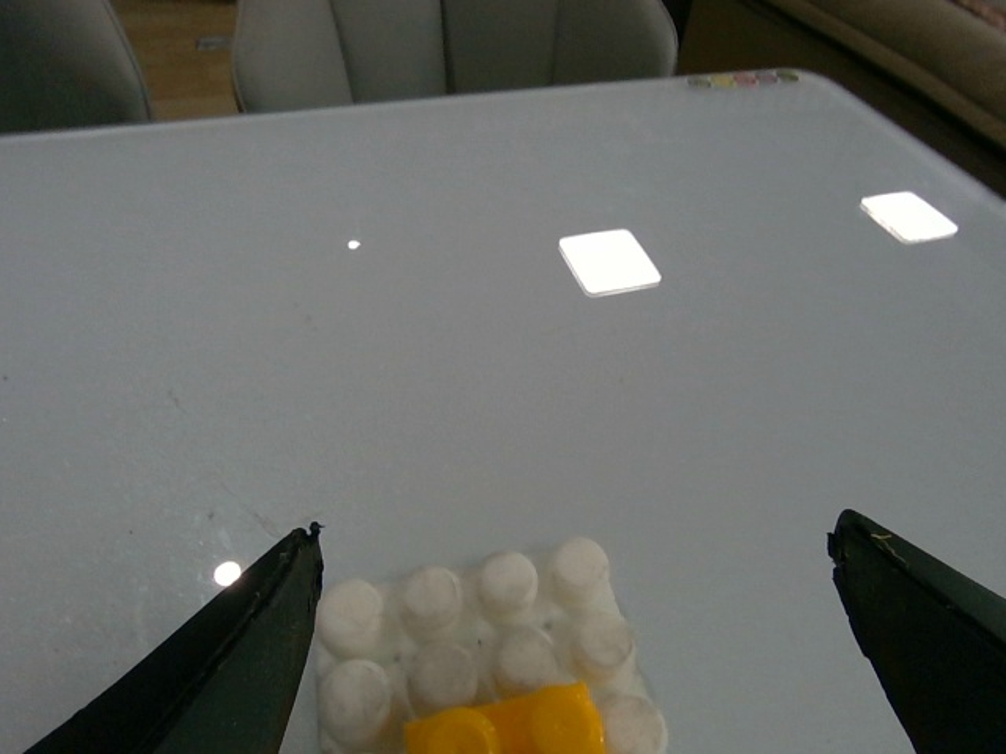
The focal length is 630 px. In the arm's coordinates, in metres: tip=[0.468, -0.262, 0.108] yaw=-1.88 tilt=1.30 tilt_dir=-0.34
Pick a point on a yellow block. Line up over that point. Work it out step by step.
Yellow block: pixel (503, 726)
Going straight down, the gripper lands at: (478, 734)
Offset right in the image ≈ 0.008 m
Offset up in the image ≈ 0.004 m
Image right, in the arm's axes = (cos(yaw), sin(yaw)) = (cos(-1.88), sin(-1.88)) = (-0.304, -0.953)
Image up, in the arm's axes = (-sin(yaw), cos(yaw)) = (0.953, -0.304)
Move = offset right * image right + offset up * image up = 0.008 * (-0.304, -0.953) + 0.004 * (0.953, -0.304) = (0.001, -0.009) m
Target = tip + move = (0.468, -0.262) + (0.001, -0.009) = (0.469, -0.271) m
Distance to move = sqrt(0.001^2 + (-0.009)^2) = 0.009 m
Lined up already (within 0.02 m)? 0.009 < 0.02, so yes
